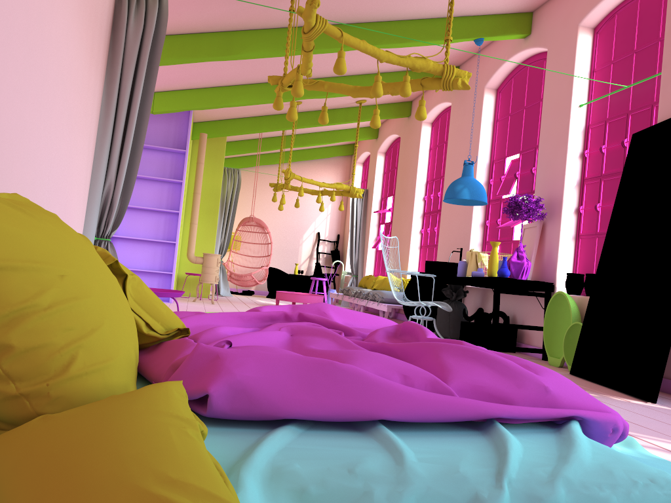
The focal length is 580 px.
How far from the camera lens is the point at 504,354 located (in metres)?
2.24

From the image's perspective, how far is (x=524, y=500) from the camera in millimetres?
1415

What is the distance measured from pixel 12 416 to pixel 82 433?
0.31 meters

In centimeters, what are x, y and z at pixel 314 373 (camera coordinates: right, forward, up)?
(-6, 162, -32)

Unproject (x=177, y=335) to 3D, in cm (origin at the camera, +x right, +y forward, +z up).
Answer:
(-60, 220, -29)

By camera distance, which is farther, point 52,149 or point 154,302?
point 52,149

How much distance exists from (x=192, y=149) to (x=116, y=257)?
7114mm

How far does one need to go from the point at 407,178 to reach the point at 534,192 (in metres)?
4.03

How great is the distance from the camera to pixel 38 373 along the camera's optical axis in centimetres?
128

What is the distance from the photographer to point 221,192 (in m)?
12.5

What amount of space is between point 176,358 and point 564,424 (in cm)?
129

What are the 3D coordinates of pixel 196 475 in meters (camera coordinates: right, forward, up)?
(-0.24, 1.02, -0.38)

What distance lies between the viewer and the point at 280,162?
11.1 meters

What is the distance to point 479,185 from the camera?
6.83 metres

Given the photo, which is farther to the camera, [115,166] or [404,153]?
[404,153]

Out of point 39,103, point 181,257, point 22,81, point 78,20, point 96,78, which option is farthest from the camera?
point 181,257

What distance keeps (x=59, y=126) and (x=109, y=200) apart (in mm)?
1198

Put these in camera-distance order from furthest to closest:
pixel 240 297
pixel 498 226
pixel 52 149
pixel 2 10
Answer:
pixel 240 297
pixel 498 226
pixel 52 149
pixel 2 10

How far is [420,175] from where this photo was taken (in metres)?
10.4

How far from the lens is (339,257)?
48.6 ft

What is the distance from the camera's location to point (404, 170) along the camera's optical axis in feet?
36.3

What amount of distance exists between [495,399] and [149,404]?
44.7 inches

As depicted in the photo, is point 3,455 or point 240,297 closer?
point 3,455
